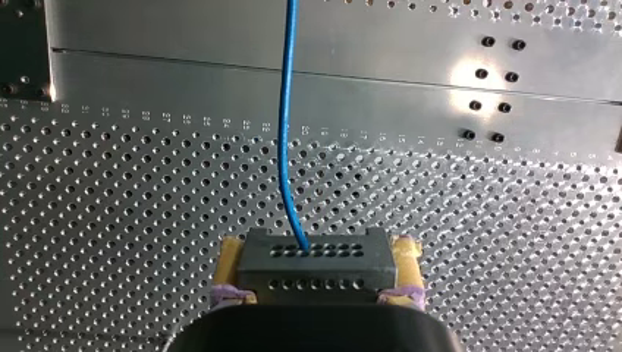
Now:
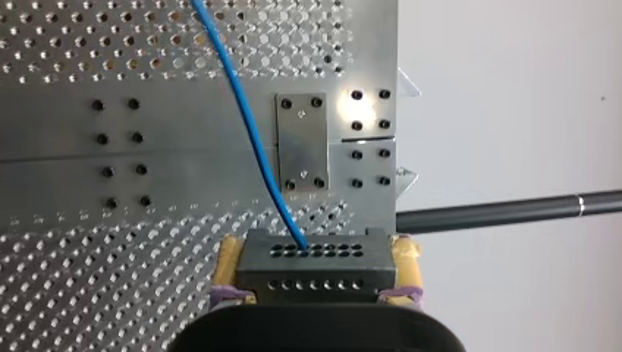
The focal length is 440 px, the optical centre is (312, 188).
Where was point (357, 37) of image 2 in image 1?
out of view
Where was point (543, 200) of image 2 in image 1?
out of view
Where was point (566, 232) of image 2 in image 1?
out of view
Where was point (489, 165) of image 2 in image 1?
out of view
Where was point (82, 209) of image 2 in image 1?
[441, 135]
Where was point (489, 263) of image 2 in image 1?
out of view
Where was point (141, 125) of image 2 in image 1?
[517, 66]
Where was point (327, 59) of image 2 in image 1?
out of view
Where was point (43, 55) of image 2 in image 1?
out of view
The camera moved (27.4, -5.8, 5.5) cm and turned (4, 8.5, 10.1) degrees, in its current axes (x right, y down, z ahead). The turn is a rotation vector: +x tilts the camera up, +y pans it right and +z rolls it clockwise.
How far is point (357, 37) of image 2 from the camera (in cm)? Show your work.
In image 1: out of view, so can't triangulate
Depth by eye ≈ 43.7 cm
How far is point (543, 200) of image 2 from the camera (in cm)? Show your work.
In image 1: out of view, so can't triangulate
Depth by eye ≈ 56.0 cm
